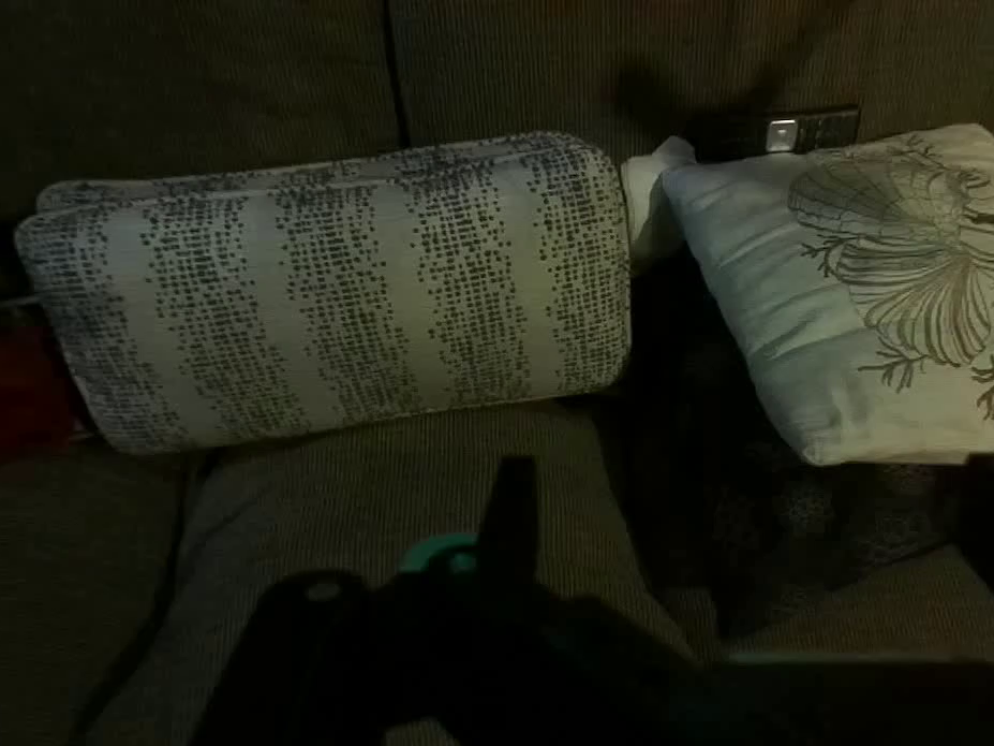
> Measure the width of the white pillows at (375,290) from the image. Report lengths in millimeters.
about 279 mm
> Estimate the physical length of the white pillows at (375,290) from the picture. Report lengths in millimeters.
about 569 mm
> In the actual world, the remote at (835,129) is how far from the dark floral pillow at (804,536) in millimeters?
about 479 mm
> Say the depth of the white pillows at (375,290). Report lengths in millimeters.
about 758 mm
